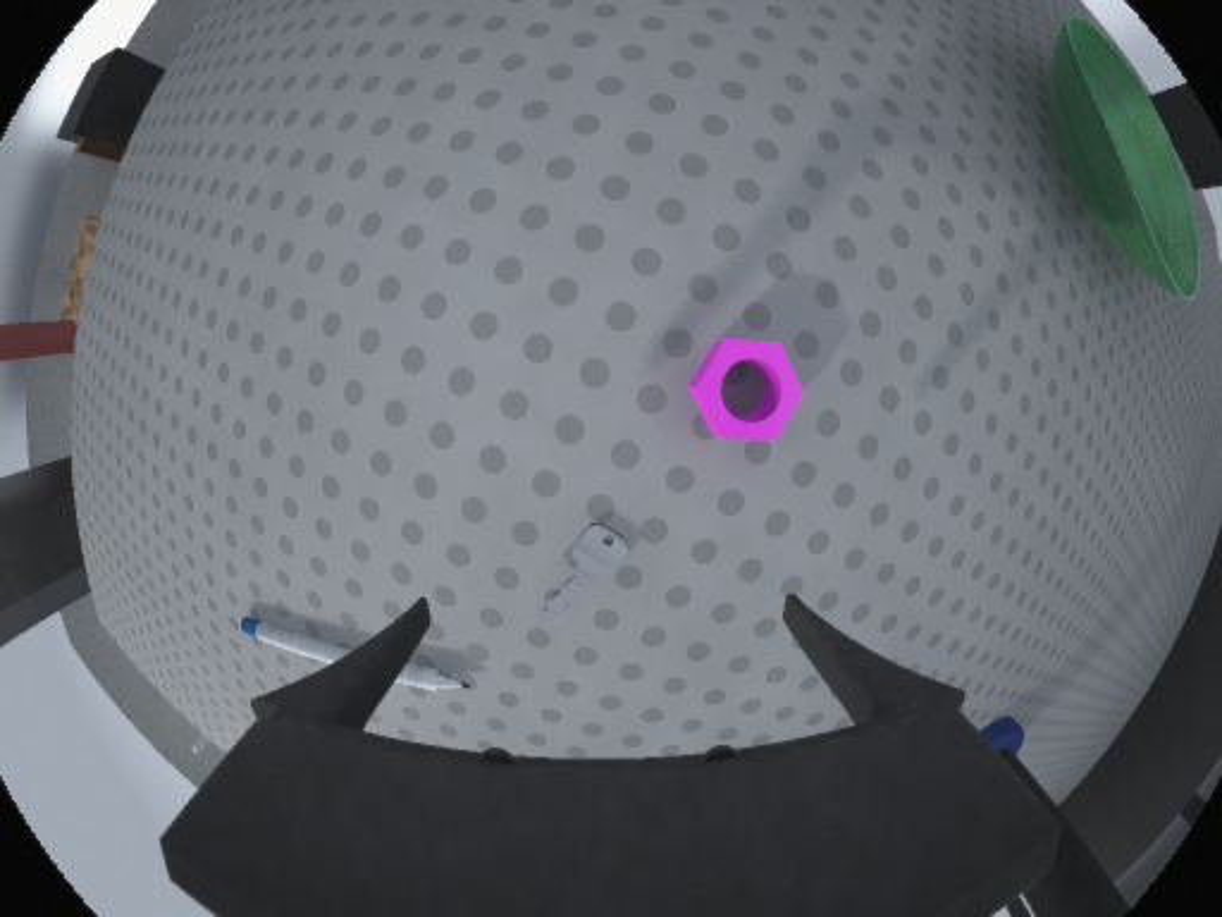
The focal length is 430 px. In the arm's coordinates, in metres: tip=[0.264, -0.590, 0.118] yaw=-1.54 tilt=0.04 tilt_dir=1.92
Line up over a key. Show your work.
Key: pixel (588, 564)
Spot straight below the gripper: (609, 558)
Gap right in the picture ≈ -0.008 m
Gap up in the picture ≈ -0.003 m
Picture right, in the arm's axes = (cos(yaw), sin(yaw)) = (cos(-1.54), sin(-1.54)) = (0.031, -1.000)
Picture up, in the arm's axes = (-sin(yaw), cos(yaw)) = (1.000, 0.031)
Move = gap right × picture right + gap up × picture up = -0.008 × (0.031, -1.000) + (-0.003) × (1.000, 0.031) = (-0.003, 0.008) m
Target = tip + move = (0.264, -0.590) + (-0.003, 0.008) = (0.261, -0.582) m
Distance to move = √((-0.003)² + 0.008²) = 0.009 m
Already lined up (within 0.02 m)? 0.009 < 0.02, so yes
